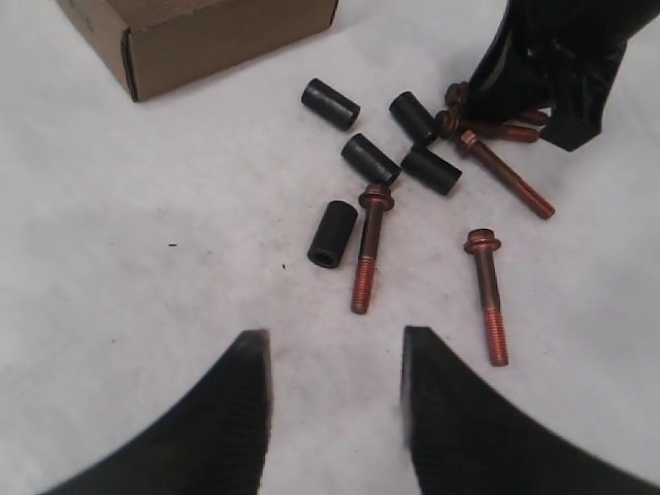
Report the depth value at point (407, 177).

12.1 inches.

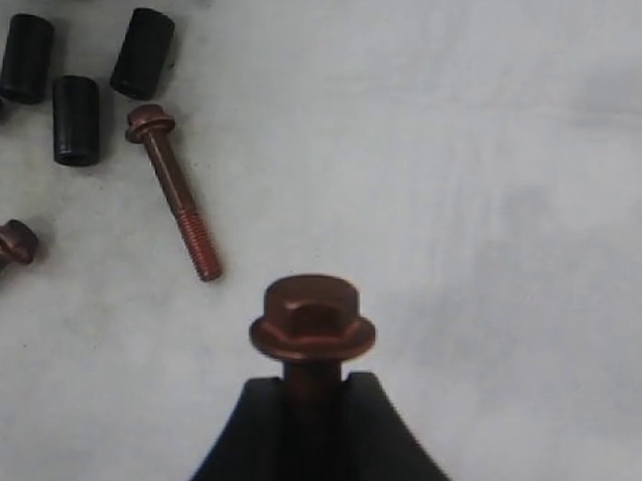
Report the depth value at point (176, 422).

9.9 inches.

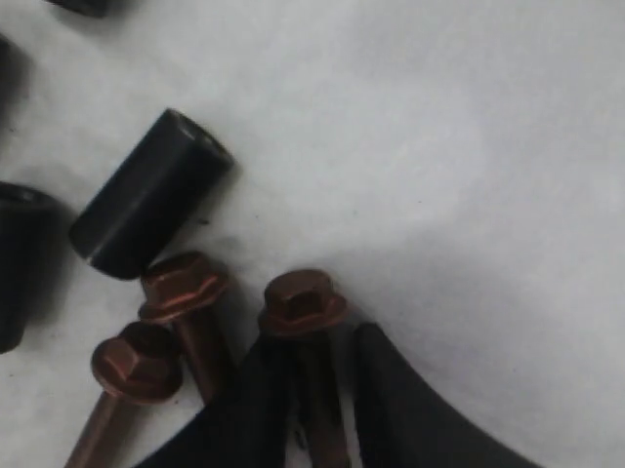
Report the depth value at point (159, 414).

4.7 inches.

